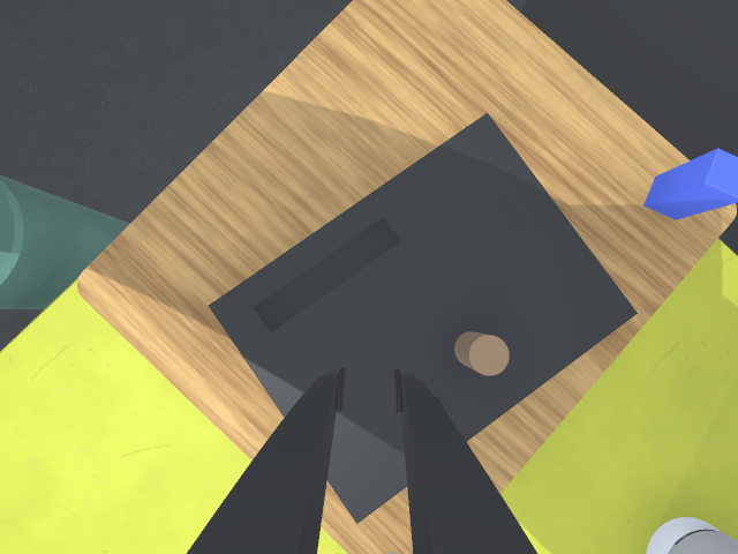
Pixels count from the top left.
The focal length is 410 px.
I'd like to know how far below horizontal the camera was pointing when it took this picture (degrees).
85
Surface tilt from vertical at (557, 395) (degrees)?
90
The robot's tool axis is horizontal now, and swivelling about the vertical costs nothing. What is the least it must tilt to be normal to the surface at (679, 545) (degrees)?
1
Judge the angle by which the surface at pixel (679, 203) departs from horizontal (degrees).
90
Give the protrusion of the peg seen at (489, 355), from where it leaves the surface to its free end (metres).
0.03
